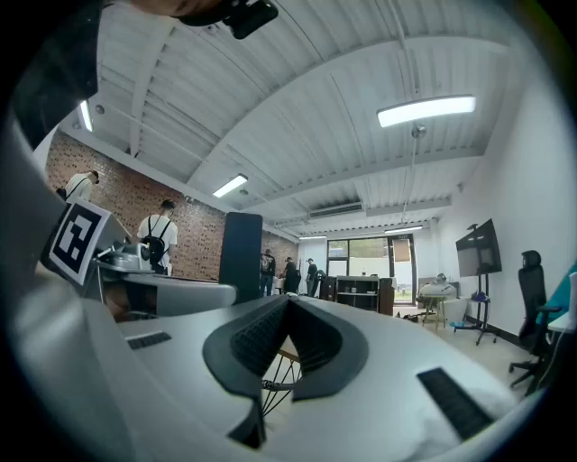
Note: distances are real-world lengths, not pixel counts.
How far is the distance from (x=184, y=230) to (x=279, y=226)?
3.041m

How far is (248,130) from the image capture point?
175.5 centimetres

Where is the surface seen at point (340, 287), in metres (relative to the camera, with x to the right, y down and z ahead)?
(0.941, 1.059, 2.285)

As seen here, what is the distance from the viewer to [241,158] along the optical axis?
2316mm

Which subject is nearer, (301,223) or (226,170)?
(226,170)

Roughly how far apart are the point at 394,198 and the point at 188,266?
534.9 centimetres

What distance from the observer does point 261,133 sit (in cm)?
180.2

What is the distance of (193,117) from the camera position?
1458mm

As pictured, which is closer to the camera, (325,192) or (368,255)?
(325,192)

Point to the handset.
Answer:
[241,254]

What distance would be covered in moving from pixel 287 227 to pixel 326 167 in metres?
3.197

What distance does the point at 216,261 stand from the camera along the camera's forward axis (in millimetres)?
3439

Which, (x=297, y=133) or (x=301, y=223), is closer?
(x=297, y=133)

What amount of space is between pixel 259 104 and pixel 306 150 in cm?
102.8

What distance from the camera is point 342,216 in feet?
11.070

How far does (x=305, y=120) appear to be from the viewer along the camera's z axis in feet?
5.066

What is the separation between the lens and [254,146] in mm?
2057

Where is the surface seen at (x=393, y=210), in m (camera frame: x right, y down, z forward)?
(2.837, -0.498, 3.144)
